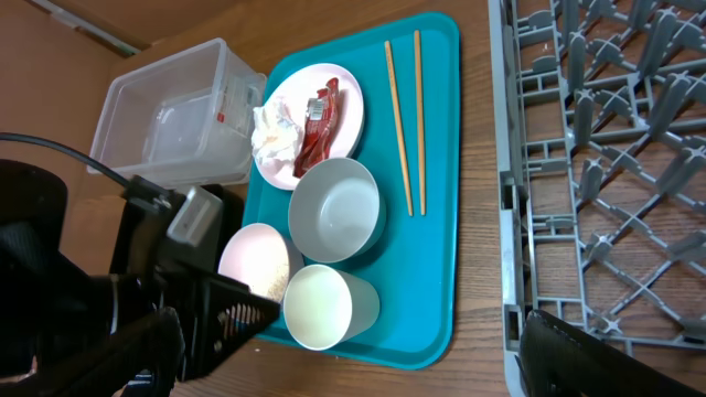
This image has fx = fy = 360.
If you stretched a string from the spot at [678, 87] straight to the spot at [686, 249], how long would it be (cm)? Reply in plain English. I get 10.9cm.
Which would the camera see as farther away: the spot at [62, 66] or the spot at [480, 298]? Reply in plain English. The spot at [62, 66], by depth.
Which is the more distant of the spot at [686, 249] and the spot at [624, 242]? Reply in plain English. The spot at [624, 242].
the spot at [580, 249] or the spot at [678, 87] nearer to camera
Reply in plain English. The spot at [678, 87] is closer to the camera.
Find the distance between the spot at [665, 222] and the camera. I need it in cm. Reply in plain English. Roughly 28.5cm.
